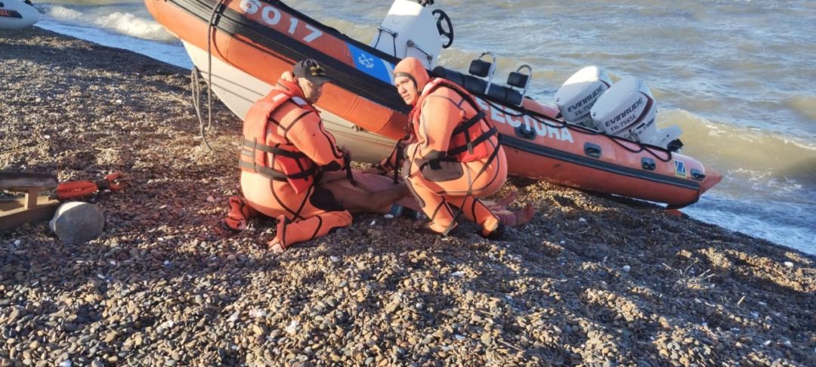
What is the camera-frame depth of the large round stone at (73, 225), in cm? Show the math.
Edge pixels: (48, 223), (104, 223)
Actual size across the line of sight: about 26.0 cm
Size in pixels = 104 - 48 = 56 px
Focal length: about 640 px
Depth = focal length * actual size / size in pixels = 640 * 26.0 / 56 = 297.1 cm
